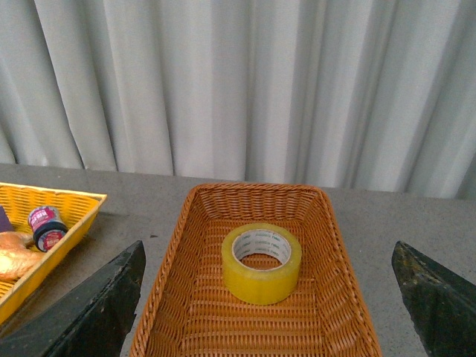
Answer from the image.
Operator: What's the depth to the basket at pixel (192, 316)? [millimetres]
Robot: 378 millimetres.
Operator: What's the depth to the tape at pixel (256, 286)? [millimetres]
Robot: 375 millimetres.
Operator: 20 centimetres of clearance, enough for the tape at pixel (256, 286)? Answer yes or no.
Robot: Yes.
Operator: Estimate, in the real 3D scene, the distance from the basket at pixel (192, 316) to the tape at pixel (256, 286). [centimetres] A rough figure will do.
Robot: 9 centimetres.
